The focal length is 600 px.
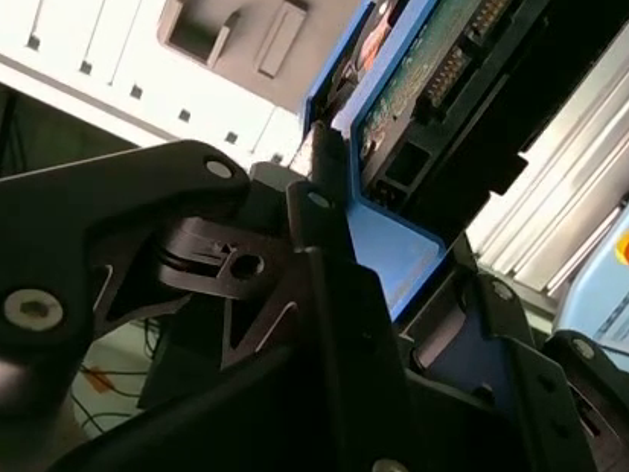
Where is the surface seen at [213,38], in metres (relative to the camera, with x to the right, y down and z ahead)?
(-0.072, -0.141, 0.433)

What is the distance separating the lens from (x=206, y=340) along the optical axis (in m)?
1.24

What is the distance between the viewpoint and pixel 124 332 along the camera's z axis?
4.878 feet

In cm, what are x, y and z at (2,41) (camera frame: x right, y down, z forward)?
(-23.0, -14.3, 45.0)

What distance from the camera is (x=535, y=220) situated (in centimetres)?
51.4

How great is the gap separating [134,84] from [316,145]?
14.19 inches

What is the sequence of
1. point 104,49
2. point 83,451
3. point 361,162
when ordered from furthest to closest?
point 104,49, point 361,162, point 83,451

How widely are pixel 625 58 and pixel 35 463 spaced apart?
48.2 centimetres

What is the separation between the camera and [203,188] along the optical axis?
0.336ft

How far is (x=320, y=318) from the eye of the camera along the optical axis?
8.4cm

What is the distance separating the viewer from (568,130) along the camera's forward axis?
1.543ft

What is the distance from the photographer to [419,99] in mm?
125

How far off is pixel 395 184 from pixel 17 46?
1.373 ft

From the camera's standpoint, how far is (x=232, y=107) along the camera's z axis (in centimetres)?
47.0

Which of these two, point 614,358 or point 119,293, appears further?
point 614,358

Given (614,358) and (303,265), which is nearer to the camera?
(303,265)

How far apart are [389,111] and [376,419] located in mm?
87

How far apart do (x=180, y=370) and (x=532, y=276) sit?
869 millimetres

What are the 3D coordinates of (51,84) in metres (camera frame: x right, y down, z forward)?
(-0.202, -0.116, 0.466)

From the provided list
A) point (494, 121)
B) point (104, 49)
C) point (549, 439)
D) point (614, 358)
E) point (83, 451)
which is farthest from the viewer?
point (614, 358)

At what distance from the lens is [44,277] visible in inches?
2.89

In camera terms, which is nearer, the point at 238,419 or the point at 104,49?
the point at 238,419

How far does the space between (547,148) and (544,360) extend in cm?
41.5
